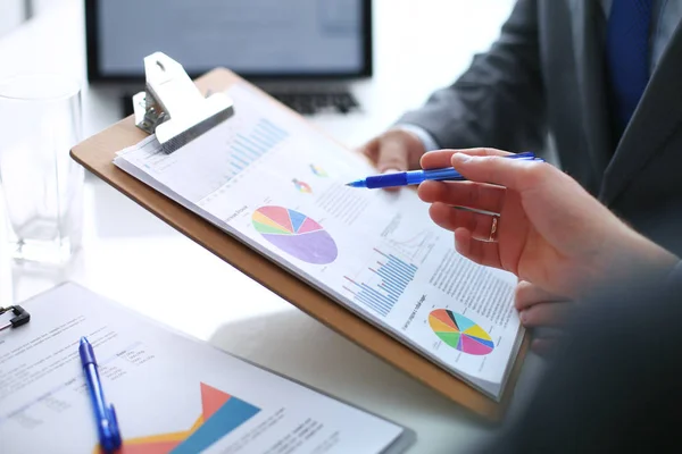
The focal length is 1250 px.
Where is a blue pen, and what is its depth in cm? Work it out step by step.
Position in the image: (421, 175)
Edge pixels: (346, 184), (541, 159)
Span in pixels = √((541 - 346)² + (184 - 159)²) = 197 px
True span ≈ 13.5 cm
Depth = focal length × true span / span in pixels = 1250 × 13.5 / 197 = 85.7 cm
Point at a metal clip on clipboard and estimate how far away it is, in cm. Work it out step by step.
Position in the image: (176, 104)
Edge pixels: (144, 72), (208, 129)
Span in pixels = √((208 - 144)² + (129 - 72)²) = 86 px
True span ≈ 5.9 cm
Depth = focal length × true span / span in pixels = 1250 × 5.9 / 86 = 85.8 cm
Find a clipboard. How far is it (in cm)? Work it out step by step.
Position in the image: (268, 269)
Edge pixels: (101, 133), (500, 419)
Span in pixels = √((500 - 101)² + (419 - 133)²) = 491 px
True span ≈ 30.6 cm
Depth = focal length × true span / span in pixels = 1250 × 30.6 / 491 = 77.9 cm
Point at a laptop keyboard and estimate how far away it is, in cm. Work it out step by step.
Position in the image: (298, 102)
Edge pixels: (123, 104), (357, 102)
Span in pixels = √((357 - 123)² + (104 - 102)²) = 234 px
True span ≈ 22.0 cm
Depth = focal length × true span / span in pixels = 1250 × 22.0 / 234 = 117.5 cm
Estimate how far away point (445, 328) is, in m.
0.791
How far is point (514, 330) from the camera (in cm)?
81.4
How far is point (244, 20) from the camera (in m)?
1.197
